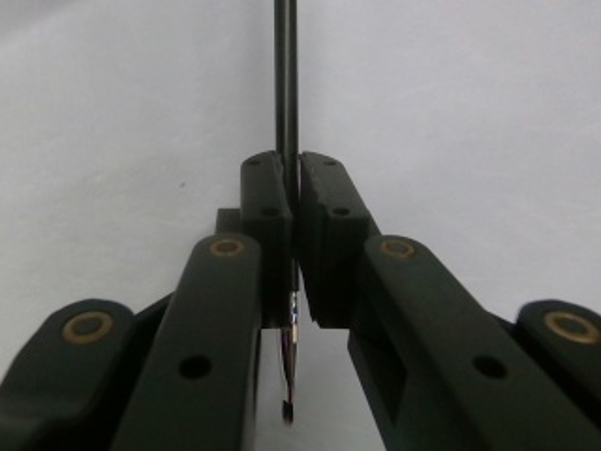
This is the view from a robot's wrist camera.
How far away from the viewer does the spot at (x=508, y=303) sit, in m? Answer in a sentence. The spot at (x=508, y=303) sits about 0.145 m away.
Could you figure out which of the spot at (x=592, y=74) and the spot at (x=47, y=211) is farther away? Tell me briefly. The spot at (x=592, y=74).
distance from camera to the spot at (x=130, y=196), in m? Answer in a sentence. It's about 0.118 m away.
Distance of the spot at (x=194, y=188) relative to the spot at (x=508, y=303), in m? Tell me briefly. Best guess: 0.112 m.
Estimate depth: the spot at (x=36, y=42). In m, please. Answer in a sentence. That's 0.113 m.
